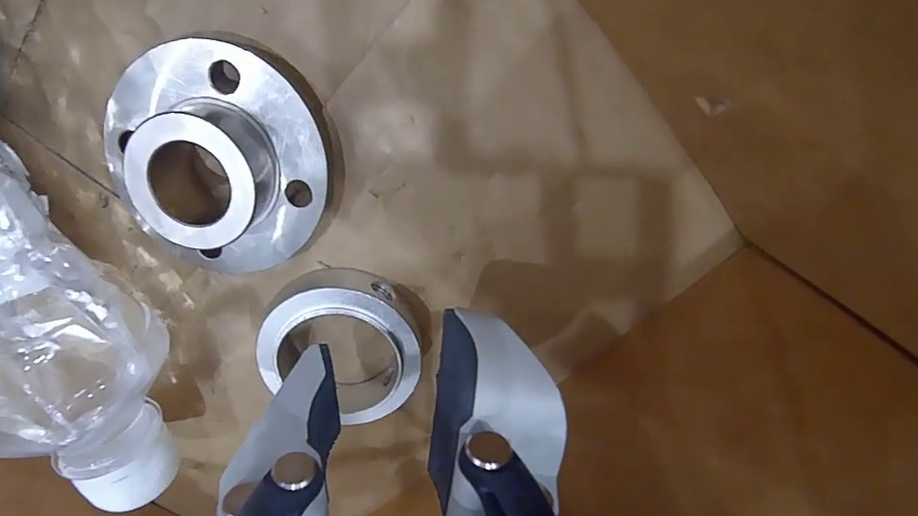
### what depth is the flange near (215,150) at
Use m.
0.110 metres

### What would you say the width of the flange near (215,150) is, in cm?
5.7 centimetres

